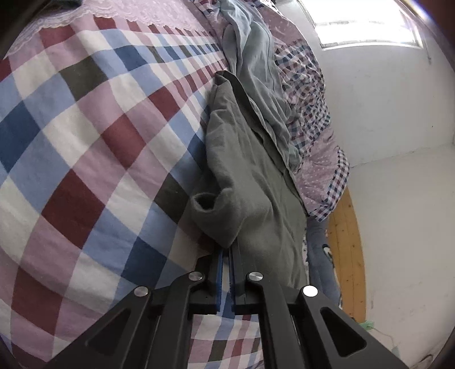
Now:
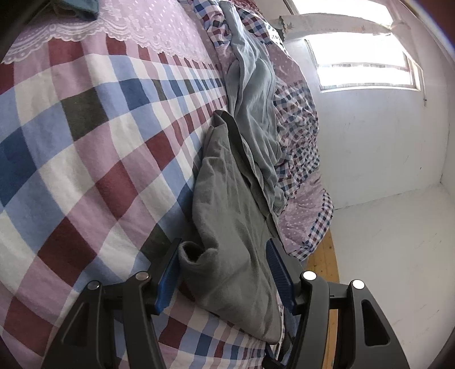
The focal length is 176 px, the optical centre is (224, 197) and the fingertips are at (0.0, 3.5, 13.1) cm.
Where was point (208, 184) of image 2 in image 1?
[219, 131]
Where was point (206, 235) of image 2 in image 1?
[221, 175]
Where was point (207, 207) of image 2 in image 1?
[221, 149]
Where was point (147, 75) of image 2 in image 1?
[141, 43]
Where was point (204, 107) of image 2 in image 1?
[204, 69]
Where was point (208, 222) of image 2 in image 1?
[223, 163]
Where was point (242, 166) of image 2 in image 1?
[252, 122]
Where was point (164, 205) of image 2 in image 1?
[174, 154]
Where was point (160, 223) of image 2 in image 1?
[172, 173]
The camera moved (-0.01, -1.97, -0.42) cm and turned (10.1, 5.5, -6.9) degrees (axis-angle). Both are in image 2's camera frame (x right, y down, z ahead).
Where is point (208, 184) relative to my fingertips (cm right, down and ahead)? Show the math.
Match in image 1: (219, 131)
Lens distortion: too large to triangulate
Depth ≈ 15.8 cm
Right of the camera = (x − centre x) × depth ÷ focal length = (208 − 224) × 15.8 ÷ 176 = -1.4 cm
Down from the camera = (y − centre y) × depth ÷ focal length = (184 − 197) × 15.8 ÷ 176 = -1.2 cm
From the fingertips = (right, down, depth) − fingertips = (-1.4, -1.2, 15.8) − (0.0, 3.5, 13.1) = (-1.4, -4.7, 2.7) cm
Between the fingers? no
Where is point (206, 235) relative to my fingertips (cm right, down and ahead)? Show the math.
Match in image 1: (221, 175)
Lens distortion: small
Corrected for the turn = (221, 175) rotated by (-10.1, -5.5, 6.9) degrees = (205, 205)
Disparity in y = 205 − 235 = -30 px
Pixels from centre = 205 − 197 = 8 px
Depth = (focal length × move down − pixels from centre × move ahead) ÷ disparity = (176 × (-1.97) − 8 × (-0.42)) ÷ (-30) = (-346.72 − (-3.36)) ÷ (-30) = -343.36 ÷ (-30) = 11.4 cm
Right of the camera = (x − centre x) × depth ÷ focal length = (206 − 224) × 11.4 ÷ 176 = -1.2 cm
Down from the camera = (y − centre y) × depth ÷ focal length = (235 − 197) × 11.4 ÷ 176 = 2.5 cm
From the fingertips = (right, down, depth) − fingertips = (-1.2, 2.5, 11.4) − (0.0, 3.5, 13.1) = (-1.2, -1.0, -1.7) cm
Between the fingers? maybe
